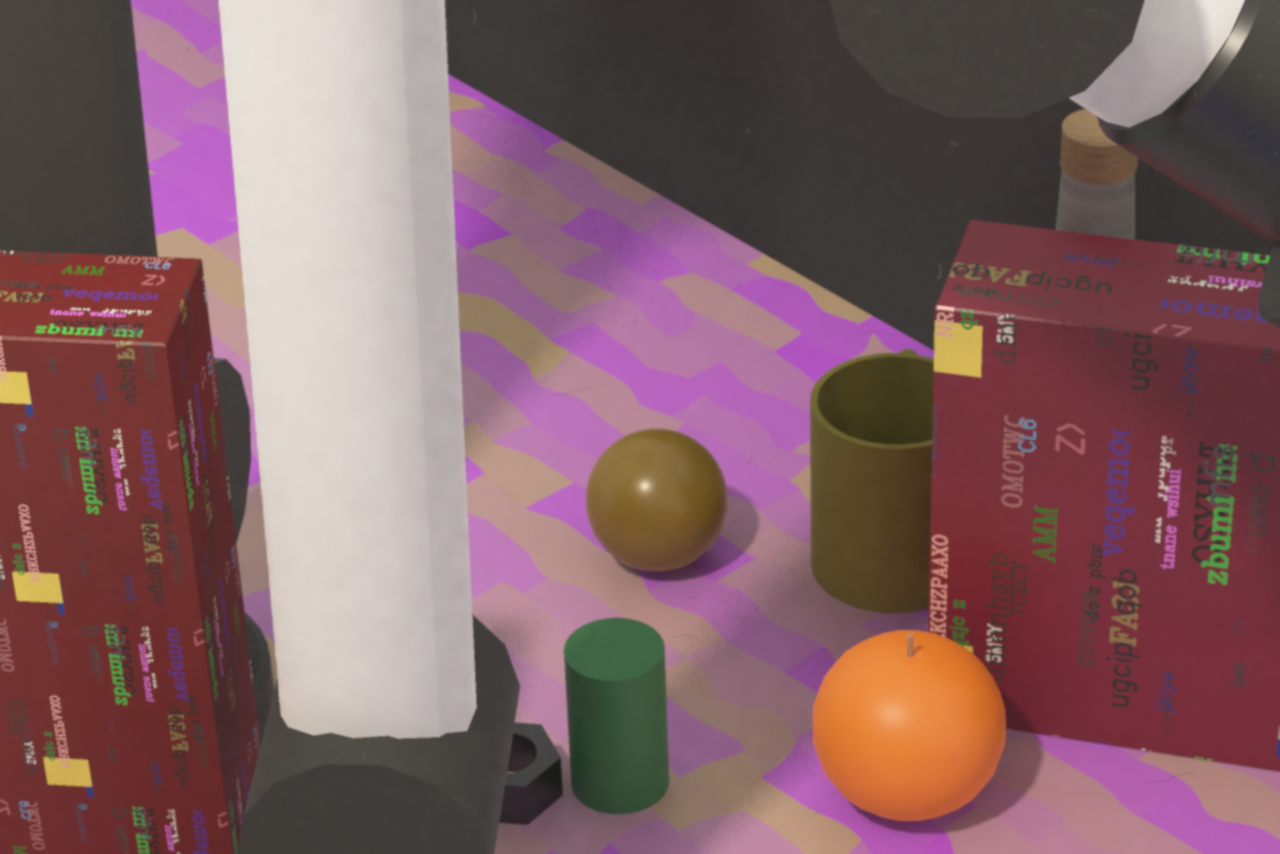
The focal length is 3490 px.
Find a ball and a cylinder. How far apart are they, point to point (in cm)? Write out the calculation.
Ball: pixel (656, 499), depth: about 147.9 cm
Cylinder: pixel (617, 715), depth: about 136.0 cm
Gap in the image plane: about 8.3 cm
Depth gap = 147.9 - 136.0 = 11.9 cm
Distance = sqrt(gap in the image plane^2 + depth gap^2) = sqrt(8.3^2 + 11.9^2) = 14.5 cm
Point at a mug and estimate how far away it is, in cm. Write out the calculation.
Pixel: (873, 481)
Edge pixels: (867, 610), (872, 354)
Span in pixels = sqrt((872 - 867)^2 + (610 - 354)^2) = 256 px
True span: about 11.0 cm
Depth = focal length * true span / span in pixels = 3490 * 11.0 / 256 = 150.0 cm
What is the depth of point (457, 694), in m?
1.179
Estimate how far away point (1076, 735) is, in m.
1.416
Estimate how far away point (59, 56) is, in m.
1.233
